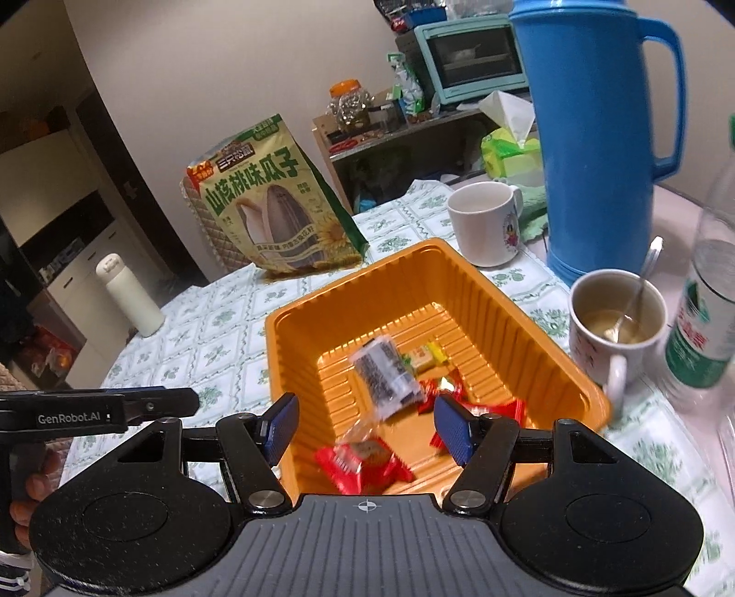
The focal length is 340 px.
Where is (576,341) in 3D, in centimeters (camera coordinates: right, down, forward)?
(16.1, 1.8, 22.8)

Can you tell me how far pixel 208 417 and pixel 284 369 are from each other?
157 millimetres

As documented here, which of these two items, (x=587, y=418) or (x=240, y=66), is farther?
(x=240, y=66)

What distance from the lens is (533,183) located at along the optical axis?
1.565 feet

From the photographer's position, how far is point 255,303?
53.5 centimetres

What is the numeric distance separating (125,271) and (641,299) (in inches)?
30.92

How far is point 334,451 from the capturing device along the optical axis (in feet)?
0.79

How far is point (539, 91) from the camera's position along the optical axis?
228 mm

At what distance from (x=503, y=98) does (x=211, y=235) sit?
1067 millimetres

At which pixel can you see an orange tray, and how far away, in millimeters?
[294, 322], 368 millimeters

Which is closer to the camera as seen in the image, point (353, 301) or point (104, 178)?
point (353, 301)

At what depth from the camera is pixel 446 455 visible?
0.829ft

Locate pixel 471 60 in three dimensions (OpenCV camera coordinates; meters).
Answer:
(0.355, -0.871, 0.885)

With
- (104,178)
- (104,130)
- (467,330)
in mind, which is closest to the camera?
(467,330)

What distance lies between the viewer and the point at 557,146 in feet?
0.82

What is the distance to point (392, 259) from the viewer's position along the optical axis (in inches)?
14.42

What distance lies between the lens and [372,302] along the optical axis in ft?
1.24

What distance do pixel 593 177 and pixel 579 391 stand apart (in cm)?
19.0

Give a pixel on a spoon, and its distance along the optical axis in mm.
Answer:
[639,290], 215 mm
